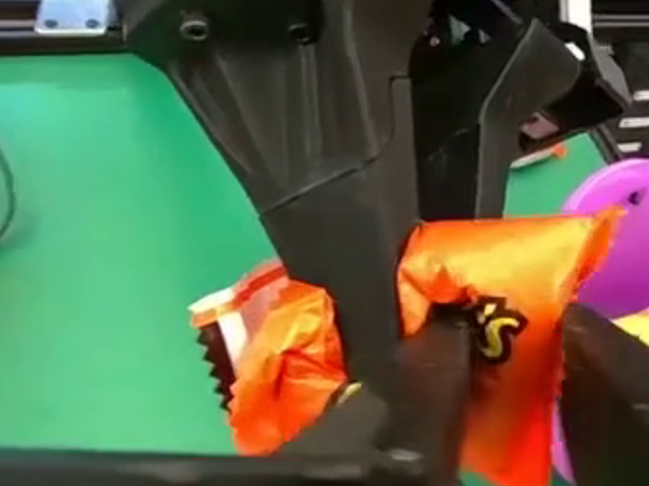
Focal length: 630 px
[request] distance camera pixel (501, 404)
Options: 10 cm | 5 cm | 3 cm | 1 cm
[reply] 10 cm
[request] How far away from the viewer does pixel (607, 78) sit?
Options: 27 cm | 17 cm
[reply] 17 cm
[request] Compute the depth of pixel (373, 334) in camera coordinates.
Options: 6 cm | 11 cm
[reply] 11 cm
[request] How far away from the viewer does pixel (28, 107) sit?
Options: 90 cm | 50 cm
[reply] 50 cm
[request] Pixel (56, 62) vs pixel (271, 188), which is nearer the lens?
Options: pixel (271, 188) | pixel (56, 62)
[reply] pixel (271, 188)
[request] how far away is pixel (28, 107) from pixel (607, 78)
Options: 76 cm | 45 cm | 128 cm | 27 cm
[reply] 45 cm
[request] Estimate how far from the lens pixel (406, 10) is.
Options: 10 cm | 20 cm | 78 cm | 40 cm
[reply] 10 cm
[request] What's the distance between pixel (406, 10) and pixel (373, 334)?
Options: 26 cm | 5 cm | 12 cm
[reply] 5 cm
